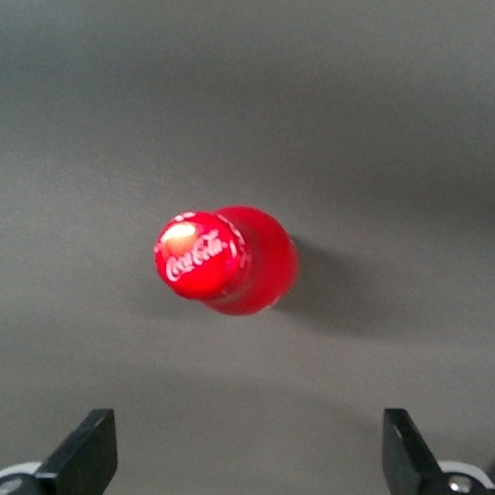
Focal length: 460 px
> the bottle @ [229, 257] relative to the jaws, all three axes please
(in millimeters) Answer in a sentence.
Your fingertips get to the bottle @ [229, 257] if you move the hand 3mm left, 56mm up and 11mm back.
